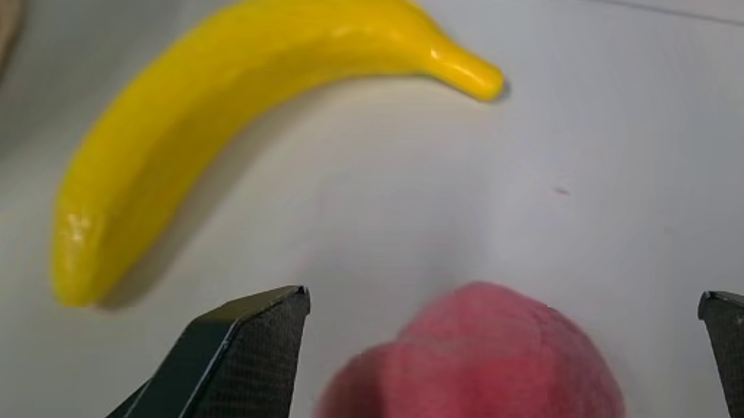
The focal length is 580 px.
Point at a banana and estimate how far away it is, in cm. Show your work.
Position in the image: (297, 37)
Opposite edges: (55, 209), (430, 17)
Size in the image = sqrt((430 - 55)**2 + (209 - 17)**2) = 421 px
Actual size ~ 13.2 cm
Depth = focal length * actual size / size in the image = 580 * 13.2 / 421 = 18.2 cm
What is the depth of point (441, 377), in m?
0.099
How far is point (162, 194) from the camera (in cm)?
16.3
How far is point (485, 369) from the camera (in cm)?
10.0
